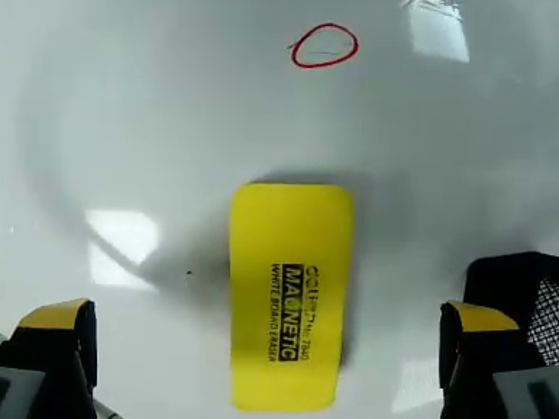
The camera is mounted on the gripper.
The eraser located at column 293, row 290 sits 4.8 in from the camera.
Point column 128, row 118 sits 5.5 in from the camera.
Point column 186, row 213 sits 5.7 in from the camera.
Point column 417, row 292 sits 6.0 in from the camera.
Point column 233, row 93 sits 5.6 in from the camera.
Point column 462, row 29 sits 5.7 in from the camera.
